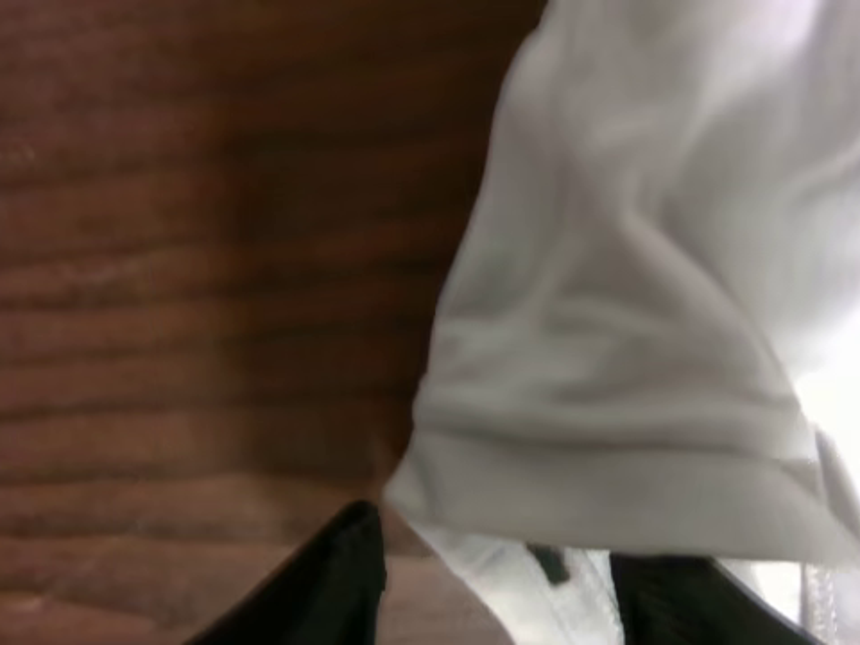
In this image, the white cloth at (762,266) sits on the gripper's right.
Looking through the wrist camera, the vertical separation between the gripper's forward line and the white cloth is 43 millimeters up.
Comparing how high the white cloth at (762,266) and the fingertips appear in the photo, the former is higher.
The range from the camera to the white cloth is 84 millimeters.
